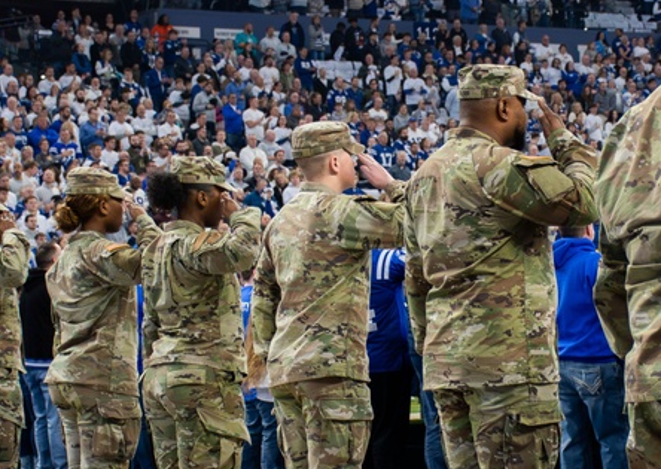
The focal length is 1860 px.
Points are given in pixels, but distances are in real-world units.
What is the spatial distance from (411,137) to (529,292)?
2361 cm

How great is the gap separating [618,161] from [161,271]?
3.55 m

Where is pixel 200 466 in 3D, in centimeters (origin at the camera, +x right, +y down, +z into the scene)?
(-52, 93, 741)

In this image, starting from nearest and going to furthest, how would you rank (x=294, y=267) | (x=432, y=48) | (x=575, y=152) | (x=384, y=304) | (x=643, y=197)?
(x=643, y=197) < (x=575, y=152) < (x=294, y=267) < (x=384, y=304) < (x=432, y=48)

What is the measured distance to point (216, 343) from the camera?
7.55 meters

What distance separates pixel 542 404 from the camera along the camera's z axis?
6.15 meters

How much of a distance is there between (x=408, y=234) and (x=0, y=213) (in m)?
2.93

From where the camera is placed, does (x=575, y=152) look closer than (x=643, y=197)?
No

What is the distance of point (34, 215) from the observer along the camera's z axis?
829 inches

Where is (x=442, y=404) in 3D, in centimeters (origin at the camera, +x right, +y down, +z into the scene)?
(38, 58, 634)

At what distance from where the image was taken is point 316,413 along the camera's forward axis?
273 inches

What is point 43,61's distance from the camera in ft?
105

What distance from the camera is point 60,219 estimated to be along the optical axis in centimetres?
816

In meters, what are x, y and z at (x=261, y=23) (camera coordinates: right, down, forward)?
(-1.32, -4.04, 35.98)

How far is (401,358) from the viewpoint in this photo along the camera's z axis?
12566 millimetres

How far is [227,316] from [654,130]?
3.61 metres

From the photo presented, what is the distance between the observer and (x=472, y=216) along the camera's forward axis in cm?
620

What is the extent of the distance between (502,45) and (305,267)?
30.6 m

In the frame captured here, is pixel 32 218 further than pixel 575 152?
Yes

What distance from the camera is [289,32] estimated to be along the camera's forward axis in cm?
3473

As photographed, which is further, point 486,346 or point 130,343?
point 130,343

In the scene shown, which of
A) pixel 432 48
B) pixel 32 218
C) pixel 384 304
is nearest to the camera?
pixel 384 304

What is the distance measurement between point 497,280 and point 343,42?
28.7 meters
